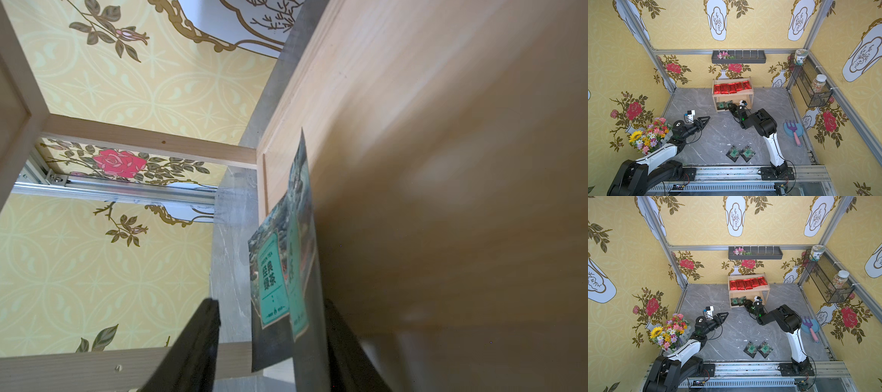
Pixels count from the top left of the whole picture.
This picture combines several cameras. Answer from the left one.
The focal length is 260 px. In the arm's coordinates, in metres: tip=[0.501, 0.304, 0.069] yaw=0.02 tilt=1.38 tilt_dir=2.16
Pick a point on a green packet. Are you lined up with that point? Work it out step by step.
Green packet: pixel (272, 279)
Going straight down, the gripper lands at: (355, 313)
Error right in the image ≈ -0.068 m
Error up in the image ≈ 0.018 m
Image right, in the arm's axes = (cos(yaw), sin(yaw)) = (cos(0.02), sin(0.02)) = (1.000, 0.020)
Image up, in the arm's axes = (-sin(yaw), cos(yaw)) = (-0.020, 1.000)
Move = error right · image right + error up · image up = -0.068 · (1.000, 0.020) + 0.018 · (-0.020, 1.000) = (-0.068, 0.017) m
Target = tip + move = (0.501, 0.304) + (-0.068, 0.017) = (0.433, 0.321) m
Length of the move = √((-0.068)² + 0.017²) = 0.070 m
Lined up (within 0.02 m)? 0.070 ≥ 0.02, so no
